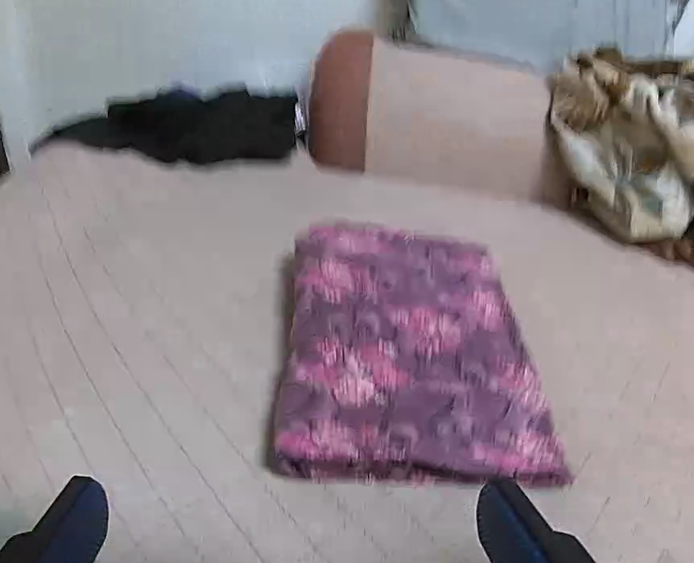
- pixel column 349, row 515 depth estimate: 12.0 in
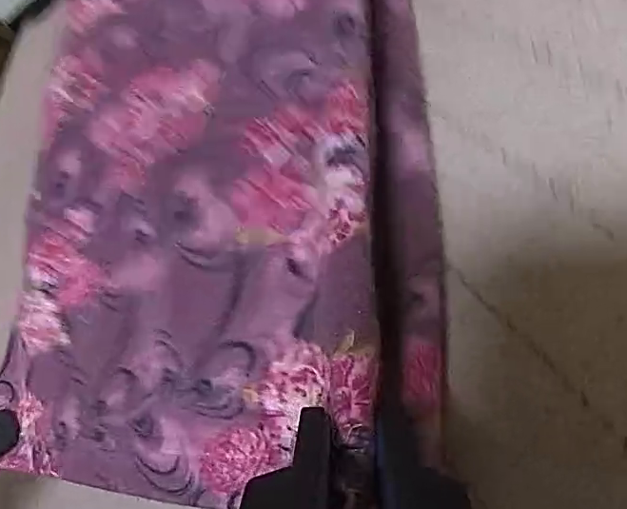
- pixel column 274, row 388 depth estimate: 6.2 in
